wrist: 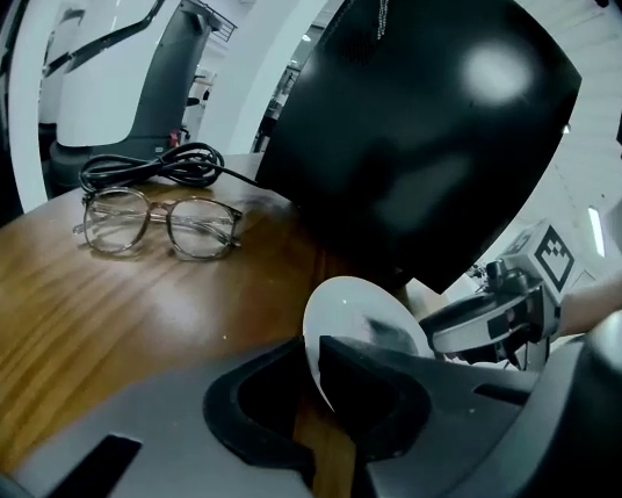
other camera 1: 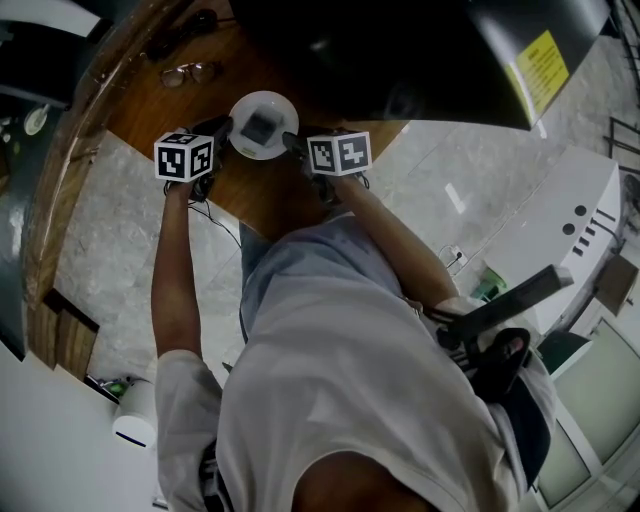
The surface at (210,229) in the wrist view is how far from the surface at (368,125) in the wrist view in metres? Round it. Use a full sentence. The estimated distance from the surface at (210,229) in the wrist view to the surface at (368,125) in the wrist view is 0.25 m.
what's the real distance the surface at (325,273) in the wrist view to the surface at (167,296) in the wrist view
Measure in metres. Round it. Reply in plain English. Straight-line distance, the surface at (325,273) in the wrist view to the surface at (167,296) in the wrist view: 0.19 m.
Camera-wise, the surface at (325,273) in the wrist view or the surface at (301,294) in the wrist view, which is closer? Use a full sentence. Out of the surface at (325,273) in the wrist view and the surface at (301,294) in the wrist view, closest to the camera is the surface at (301,294) in the wrist view.
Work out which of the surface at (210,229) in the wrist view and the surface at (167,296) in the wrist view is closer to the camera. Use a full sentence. Of the surface at (210,229) in the wrist view and the surface at (167,296) in the wrist view, nearest the camera position is the surface at (167,296) in the wrist view.
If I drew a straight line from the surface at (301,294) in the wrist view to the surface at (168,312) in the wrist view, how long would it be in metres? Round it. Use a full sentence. A string stretched from the surface at (301,294) in the wrist view to the surface at (168,312) in the wrist view would measure 0.13 m.
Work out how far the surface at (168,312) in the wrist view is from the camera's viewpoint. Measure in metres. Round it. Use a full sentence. Looking through the camera, the surface at (168,312) in the wrist view is about 0.11 m away.
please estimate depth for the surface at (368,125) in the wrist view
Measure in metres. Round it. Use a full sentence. The depth of the surface at (368,125) in the wrist view is 0.21 m.
